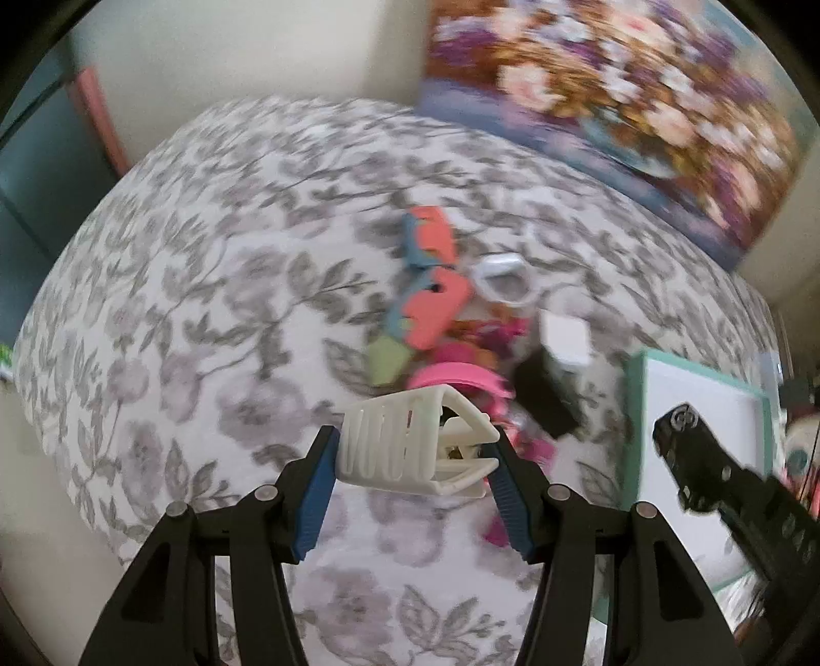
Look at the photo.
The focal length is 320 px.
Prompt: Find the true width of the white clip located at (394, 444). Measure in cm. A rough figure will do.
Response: About 3 cm

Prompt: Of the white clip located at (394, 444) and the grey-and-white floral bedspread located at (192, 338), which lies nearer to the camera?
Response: The white clip

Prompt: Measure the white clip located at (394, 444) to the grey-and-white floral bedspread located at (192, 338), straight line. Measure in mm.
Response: About 231 mm

